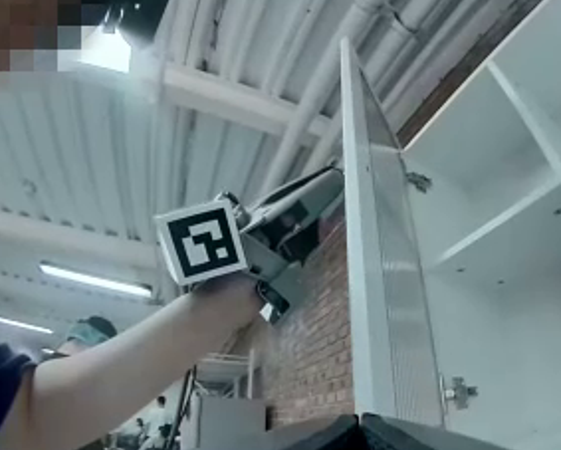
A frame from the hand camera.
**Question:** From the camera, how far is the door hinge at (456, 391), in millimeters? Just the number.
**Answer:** 339

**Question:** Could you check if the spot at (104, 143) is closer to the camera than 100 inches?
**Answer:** yes

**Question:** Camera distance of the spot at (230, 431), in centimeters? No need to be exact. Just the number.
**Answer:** 190

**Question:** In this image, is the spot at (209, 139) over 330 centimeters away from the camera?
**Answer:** no

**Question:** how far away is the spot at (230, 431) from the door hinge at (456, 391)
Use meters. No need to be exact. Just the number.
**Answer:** 2.09

